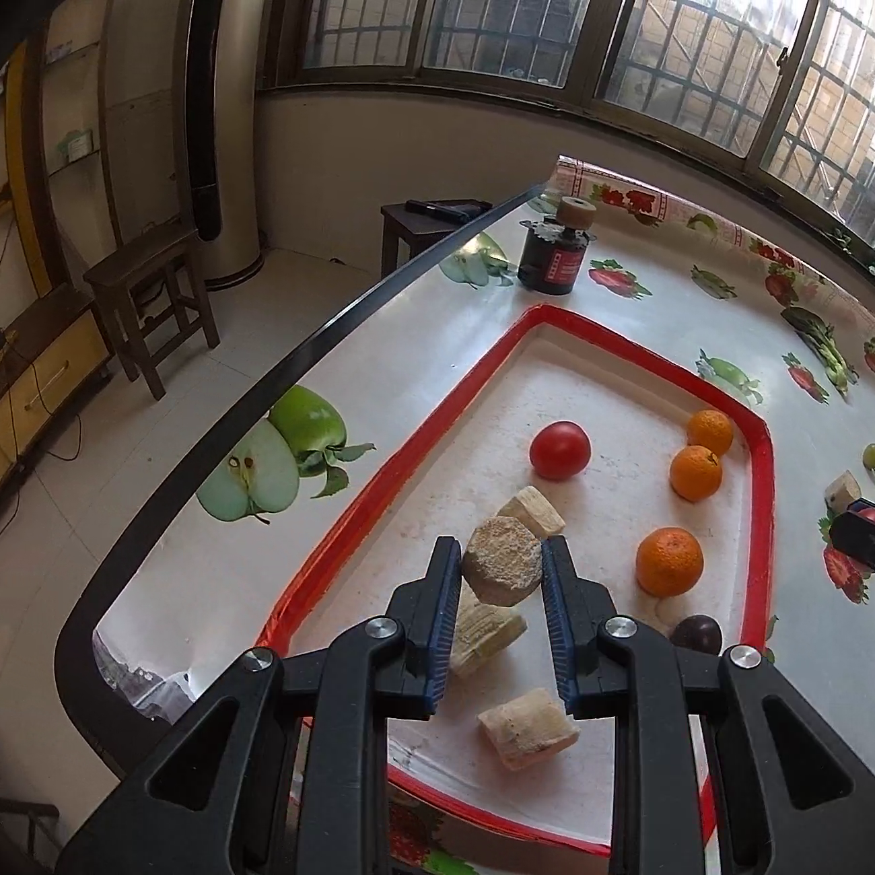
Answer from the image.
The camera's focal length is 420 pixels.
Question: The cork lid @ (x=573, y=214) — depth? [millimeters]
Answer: 320 mm.

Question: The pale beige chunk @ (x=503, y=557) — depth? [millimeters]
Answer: 115 mm.

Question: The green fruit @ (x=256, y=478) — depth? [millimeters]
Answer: 183 mm.

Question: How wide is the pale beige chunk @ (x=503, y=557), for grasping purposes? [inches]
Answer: 1 in.

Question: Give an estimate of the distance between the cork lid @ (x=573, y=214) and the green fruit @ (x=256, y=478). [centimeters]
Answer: 32 cm.

